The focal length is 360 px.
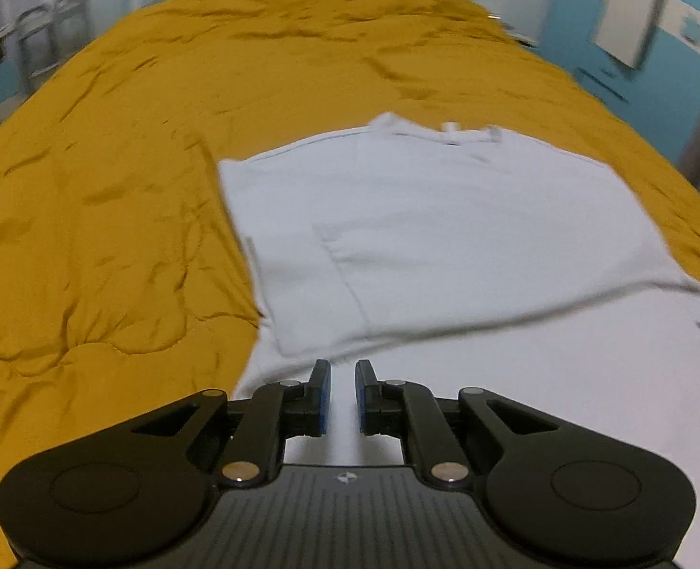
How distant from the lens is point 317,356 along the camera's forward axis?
19.9 cm

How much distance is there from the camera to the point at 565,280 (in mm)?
257

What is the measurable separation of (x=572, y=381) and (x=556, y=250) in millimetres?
131

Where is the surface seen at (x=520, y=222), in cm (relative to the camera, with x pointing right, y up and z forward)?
(16.3, 5.8, 30.5)

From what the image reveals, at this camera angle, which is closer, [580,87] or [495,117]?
[495,117]

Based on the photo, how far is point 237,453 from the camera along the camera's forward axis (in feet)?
0.21

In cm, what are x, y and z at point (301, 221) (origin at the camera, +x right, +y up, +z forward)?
(-3.8, 5.0, 27.5)

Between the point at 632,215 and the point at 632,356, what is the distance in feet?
0.80

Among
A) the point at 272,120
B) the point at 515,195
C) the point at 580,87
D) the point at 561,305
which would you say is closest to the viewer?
the point at 561,305

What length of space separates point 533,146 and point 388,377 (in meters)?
0.40

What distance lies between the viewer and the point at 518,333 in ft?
0.74

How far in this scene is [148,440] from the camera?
0.06 metres

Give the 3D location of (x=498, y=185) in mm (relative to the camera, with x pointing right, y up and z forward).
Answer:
(158, 105, 341)

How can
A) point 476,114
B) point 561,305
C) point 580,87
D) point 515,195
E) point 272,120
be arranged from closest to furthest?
point 561,305 → point 515,195 → point 272,120 → point 476,114 → point 580,87

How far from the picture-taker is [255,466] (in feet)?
0.20

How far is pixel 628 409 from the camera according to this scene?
188 mm

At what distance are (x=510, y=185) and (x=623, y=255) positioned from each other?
15.0 cm

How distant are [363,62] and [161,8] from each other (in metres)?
0.74

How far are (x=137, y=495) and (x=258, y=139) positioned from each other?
1.220 feet

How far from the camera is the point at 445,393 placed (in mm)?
192

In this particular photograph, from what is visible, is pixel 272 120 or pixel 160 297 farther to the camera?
pixel 272 120

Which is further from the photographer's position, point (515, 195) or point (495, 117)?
point (495, 117)

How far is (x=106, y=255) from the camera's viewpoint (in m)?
0.24
